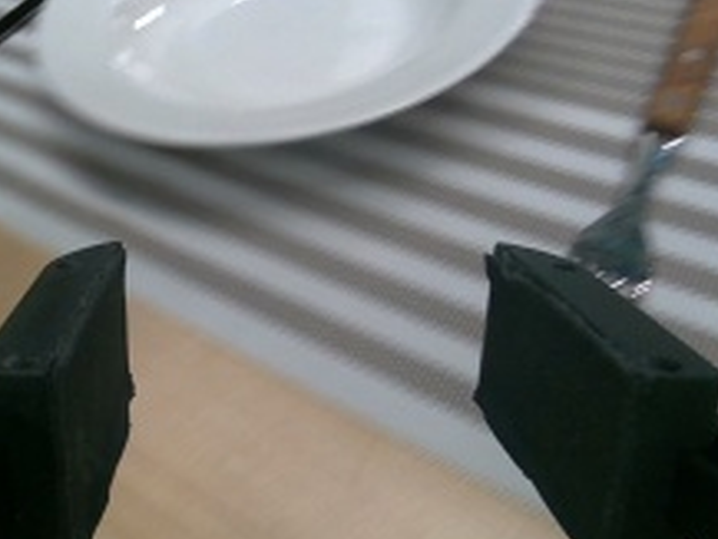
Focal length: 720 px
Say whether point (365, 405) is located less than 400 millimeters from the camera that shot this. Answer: Yes.
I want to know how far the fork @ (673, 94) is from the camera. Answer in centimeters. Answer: Approximately 26.8 centimeters.
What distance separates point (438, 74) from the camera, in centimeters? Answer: Approximately 25.0 centimeters.
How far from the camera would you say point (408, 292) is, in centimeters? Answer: Approximately 23.2 centimeters.
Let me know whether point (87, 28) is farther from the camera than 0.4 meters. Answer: No.
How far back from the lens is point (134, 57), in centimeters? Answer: Approximately 30.3 centimeters.
